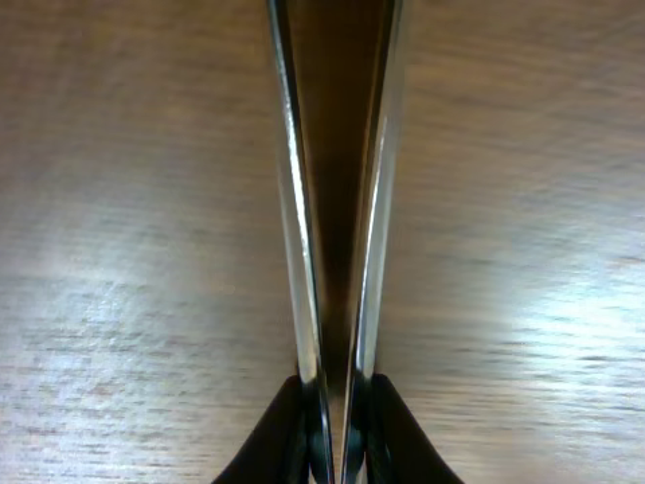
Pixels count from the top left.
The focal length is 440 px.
* **real distance the spot at pixel [372, 408] to the spot at pixel [426, 418] (centimetres):** 2.8
* **distance camera to the spot at pixel [75, 113] (centimetres):** 7.2
* **the spot at pixel [93, 235] distance from viewpoint (centimetres):** 8.2
